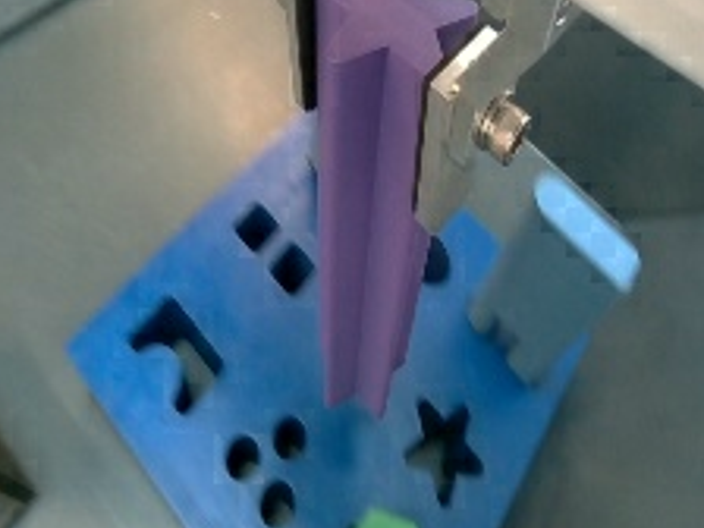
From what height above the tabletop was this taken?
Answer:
32.8 centimetres
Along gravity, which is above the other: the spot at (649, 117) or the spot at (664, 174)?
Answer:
the spot at (649, 117)
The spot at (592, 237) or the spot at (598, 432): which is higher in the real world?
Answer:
the spot at (592, 237)
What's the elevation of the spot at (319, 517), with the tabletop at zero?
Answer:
5.0 centimetres
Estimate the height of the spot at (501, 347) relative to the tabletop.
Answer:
5.0 centimetres
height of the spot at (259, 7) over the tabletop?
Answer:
0.0 centimetres
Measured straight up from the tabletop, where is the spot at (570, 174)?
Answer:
0.0 centimetres
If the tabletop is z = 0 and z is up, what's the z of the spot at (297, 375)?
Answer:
5.0 centimetres
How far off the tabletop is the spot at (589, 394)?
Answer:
2.8 centimetres
